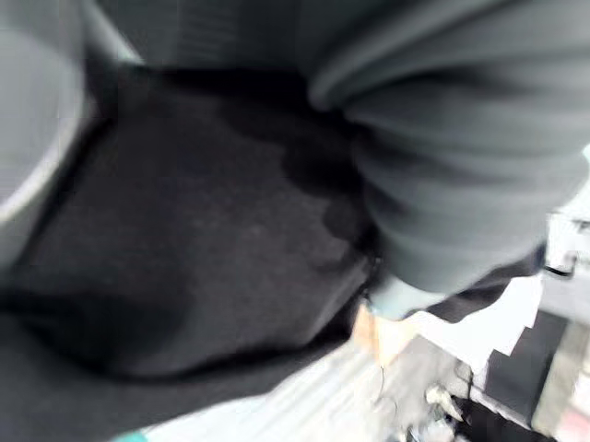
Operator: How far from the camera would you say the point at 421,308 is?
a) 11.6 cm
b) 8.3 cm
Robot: a)
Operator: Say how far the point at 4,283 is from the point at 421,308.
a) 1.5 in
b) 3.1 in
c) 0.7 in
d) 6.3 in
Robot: d)
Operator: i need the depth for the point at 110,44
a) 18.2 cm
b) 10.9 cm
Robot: b)
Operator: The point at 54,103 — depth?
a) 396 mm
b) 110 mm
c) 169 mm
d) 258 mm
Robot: b)
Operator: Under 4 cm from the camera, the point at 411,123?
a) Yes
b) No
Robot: b)
